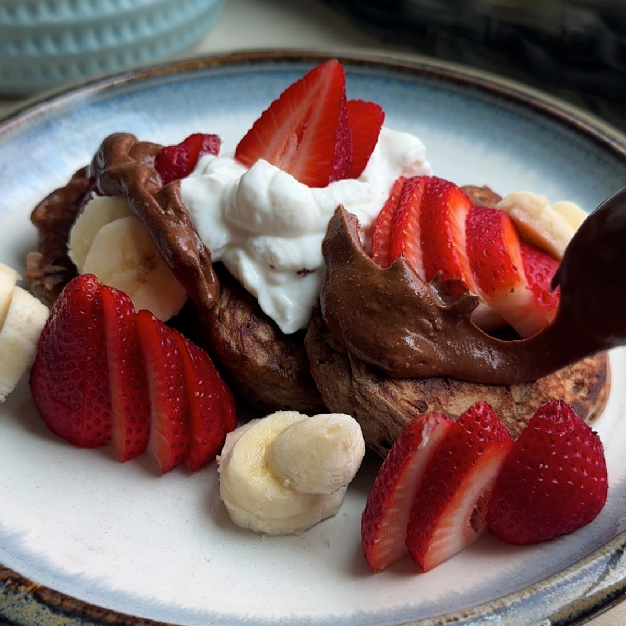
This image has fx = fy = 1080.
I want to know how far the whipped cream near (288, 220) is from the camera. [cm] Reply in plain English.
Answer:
27.0cm, roughly.
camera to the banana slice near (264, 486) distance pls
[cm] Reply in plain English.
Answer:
24.6cm from the camera.
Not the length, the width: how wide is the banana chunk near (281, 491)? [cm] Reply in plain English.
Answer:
Approximately 2.7cm.
